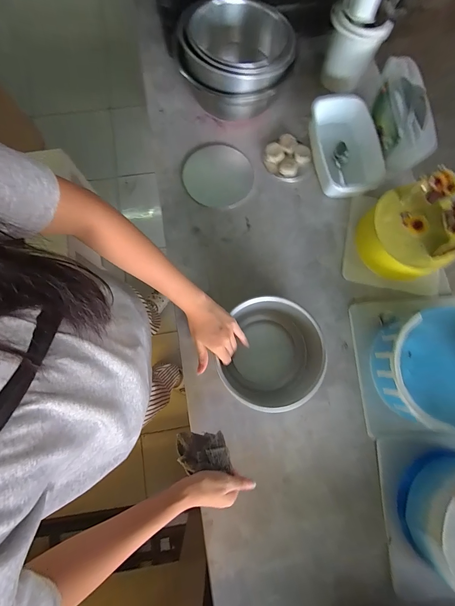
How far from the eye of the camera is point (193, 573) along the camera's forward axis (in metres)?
0.648

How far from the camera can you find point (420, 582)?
49.2cm

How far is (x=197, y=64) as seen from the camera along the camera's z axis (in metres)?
0.542

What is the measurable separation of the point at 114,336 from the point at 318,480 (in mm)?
461

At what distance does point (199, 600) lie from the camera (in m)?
0.578

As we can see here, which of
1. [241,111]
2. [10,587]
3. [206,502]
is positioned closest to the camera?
[10,587]

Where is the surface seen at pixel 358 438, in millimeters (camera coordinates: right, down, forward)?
(254, 261, 541)

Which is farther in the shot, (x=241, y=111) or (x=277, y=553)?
(x=241, y=111)

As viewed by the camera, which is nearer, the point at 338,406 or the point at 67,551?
the point at 67,551

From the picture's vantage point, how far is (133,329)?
0.409m

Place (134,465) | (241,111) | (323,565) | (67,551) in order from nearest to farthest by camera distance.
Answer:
(67,551), (323,565), (241,111), (134,465)

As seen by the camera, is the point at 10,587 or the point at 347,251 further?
the point at 347,251

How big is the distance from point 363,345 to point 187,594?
0.652 metres

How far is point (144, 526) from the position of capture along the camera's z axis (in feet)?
1.190

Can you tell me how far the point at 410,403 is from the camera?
1.577ft

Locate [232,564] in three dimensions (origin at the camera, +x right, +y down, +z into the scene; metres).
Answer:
(0.008, 0.462, 0.495)

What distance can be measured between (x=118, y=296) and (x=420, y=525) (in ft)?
2.007

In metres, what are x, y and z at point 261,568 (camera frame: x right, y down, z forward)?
(0.060, 0.472, 0.498)

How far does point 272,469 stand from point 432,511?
10.20 inches

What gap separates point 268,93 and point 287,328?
0.472 meters

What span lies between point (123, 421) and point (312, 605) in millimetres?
471

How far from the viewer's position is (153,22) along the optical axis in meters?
0.712

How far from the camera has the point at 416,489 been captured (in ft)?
1.621
